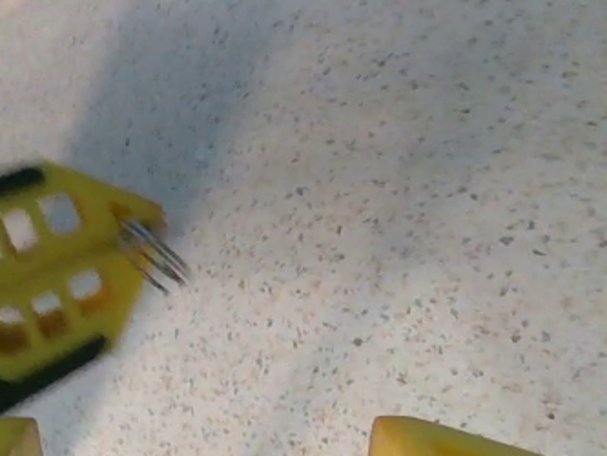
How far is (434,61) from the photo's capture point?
0.996 ft

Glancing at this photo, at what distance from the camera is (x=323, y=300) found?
1.020 ft

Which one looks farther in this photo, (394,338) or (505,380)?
(394,338)

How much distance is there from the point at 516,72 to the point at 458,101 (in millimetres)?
24

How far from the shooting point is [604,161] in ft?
0.84

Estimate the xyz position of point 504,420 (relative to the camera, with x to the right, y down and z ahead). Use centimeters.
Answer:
(6.7, 6.5, 25.9)

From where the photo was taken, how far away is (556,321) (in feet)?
0.84

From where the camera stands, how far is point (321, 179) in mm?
325

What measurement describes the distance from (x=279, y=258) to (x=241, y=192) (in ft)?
0.14

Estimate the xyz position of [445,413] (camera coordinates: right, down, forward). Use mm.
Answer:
(50, 66, 271)

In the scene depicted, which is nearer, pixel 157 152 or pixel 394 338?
pixel 394 338

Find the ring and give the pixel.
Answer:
[155, 254]

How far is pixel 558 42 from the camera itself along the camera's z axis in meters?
0.28

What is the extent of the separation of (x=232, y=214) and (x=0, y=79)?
0.29 m

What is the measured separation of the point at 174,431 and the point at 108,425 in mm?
49

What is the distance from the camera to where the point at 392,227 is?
11.80 inches

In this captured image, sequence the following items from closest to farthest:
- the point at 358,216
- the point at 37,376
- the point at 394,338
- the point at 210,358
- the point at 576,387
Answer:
the point at 37,376 → the point at 576,387 → the point at 394,338 → the point at 358,216 → the point at 210,358

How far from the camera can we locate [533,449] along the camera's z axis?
252 mm
